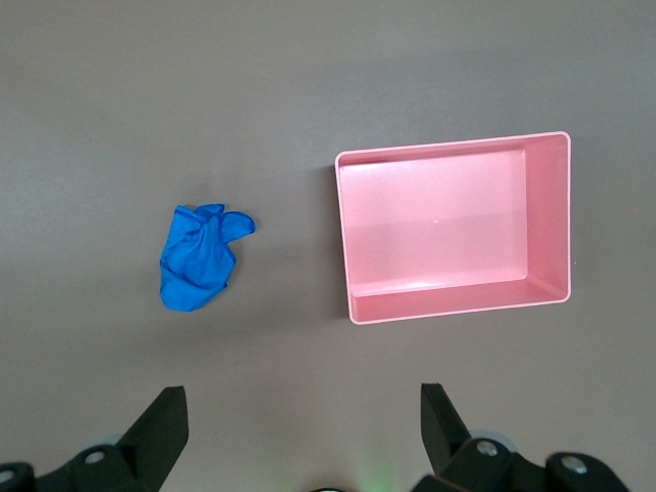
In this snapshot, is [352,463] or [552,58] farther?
[352,463]

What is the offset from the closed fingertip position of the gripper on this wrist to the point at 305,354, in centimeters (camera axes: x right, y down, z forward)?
(-3.1, 12.2, 51.3)

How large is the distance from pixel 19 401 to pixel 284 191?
580 millimetres

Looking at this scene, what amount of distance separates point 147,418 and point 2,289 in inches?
27.63

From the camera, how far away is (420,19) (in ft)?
1.946

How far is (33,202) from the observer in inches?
24.33

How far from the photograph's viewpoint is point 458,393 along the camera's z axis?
69.9 cm

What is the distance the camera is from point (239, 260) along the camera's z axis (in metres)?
0.648

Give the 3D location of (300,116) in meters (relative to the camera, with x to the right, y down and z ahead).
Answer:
(-0.045, -0.202, 0.611)

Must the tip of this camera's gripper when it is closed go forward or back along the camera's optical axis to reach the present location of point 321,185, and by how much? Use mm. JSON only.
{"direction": "forward", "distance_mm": 465}

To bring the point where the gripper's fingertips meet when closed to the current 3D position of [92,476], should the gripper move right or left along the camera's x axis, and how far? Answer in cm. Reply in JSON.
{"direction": "left", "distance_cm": 4.8}

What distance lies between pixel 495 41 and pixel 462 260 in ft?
1.127

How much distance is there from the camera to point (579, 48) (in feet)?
1.996

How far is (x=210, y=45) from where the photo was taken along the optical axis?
58.9 centimetres

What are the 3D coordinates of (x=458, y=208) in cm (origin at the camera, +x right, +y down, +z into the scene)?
(20.7, -6.3, 63.9)

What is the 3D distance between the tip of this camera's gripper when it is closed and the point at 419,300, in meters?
0.482

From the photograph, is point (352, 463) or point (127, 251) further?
point (352, 463)

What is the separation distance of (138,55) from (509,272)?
676 millimetres

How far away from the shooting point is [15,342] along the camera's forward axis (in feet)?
2.149

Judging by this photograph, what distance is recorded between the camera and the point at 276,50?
23.36 inches

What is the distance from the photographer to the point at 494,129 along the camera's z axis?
0.624 meters

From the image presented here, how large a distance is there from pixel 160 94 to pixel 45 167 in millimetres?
214

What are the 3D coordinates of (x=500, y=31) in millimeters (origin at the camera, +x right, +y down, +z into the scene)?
(260, -330, 600)

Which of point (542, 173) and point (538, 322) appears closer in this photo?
point (542, 173)

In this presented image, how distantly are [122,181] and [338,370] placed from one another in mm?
469
